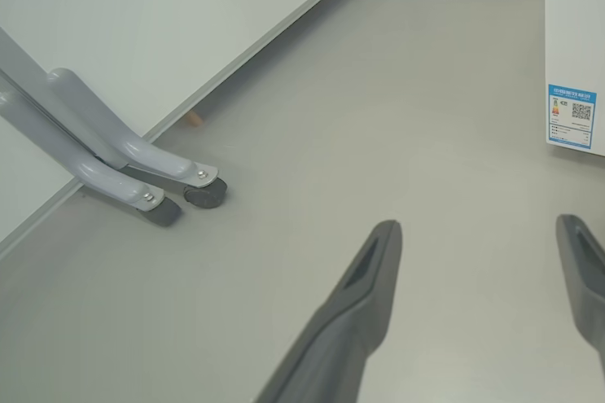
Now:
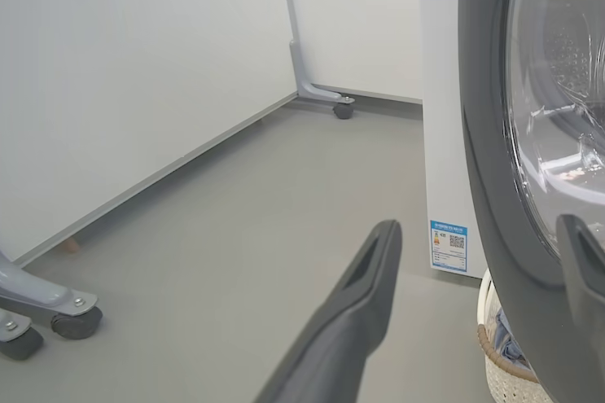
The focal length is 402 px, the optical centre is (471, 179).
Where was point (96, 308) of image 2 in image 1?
[220, 180]
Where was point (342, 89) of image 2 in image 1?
out of view
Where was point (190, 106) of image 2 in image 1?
out of view
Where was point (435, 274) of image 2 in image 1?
[552, 151]
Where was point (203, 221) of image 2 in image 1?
[307, 92]
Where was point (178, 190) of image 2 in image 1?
[281, 61]
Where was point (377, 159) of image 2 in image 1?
[481, 13]
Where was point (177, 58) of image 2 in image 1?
out of view
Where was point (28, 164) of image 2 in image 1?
[131, 40]
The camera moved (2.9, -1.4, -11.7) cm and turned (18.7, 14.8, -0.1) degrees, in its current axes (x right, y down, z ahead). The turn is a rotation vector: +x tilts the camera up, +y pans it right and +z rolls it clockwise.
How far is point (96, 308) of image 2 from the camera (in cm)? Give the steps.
Match in image 1: (220, 180)
Lens distortion: too large to triangulate
Depth by eye ≈ 62.4 cm
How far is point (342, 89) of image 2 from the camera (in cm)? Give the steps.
Match in image 1: out of view, so can't triangulate
Depth by eye ≈ 136.9 cm
